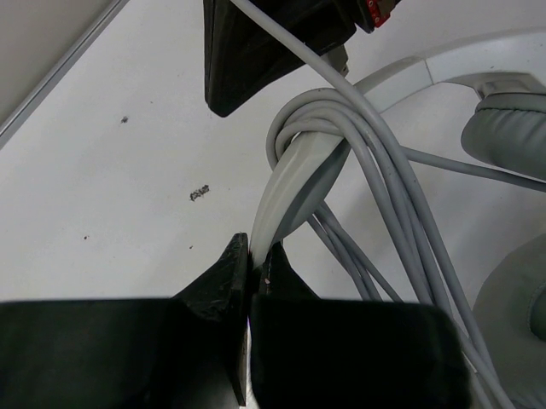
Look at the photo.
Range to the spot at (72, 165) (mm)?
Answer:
476 millimeters, roughly.
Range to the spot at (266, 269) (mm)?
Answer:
106 millimeters, roughly.
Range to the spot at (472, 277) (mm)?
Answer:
367 millimeters, roughly.
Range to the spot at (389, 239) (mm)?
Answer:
391 millimeters, roughly.
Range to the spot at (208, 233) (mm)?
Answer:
422 millimeters, roughly.
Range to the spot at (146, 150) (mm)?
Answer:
466 millimeters, roughly.
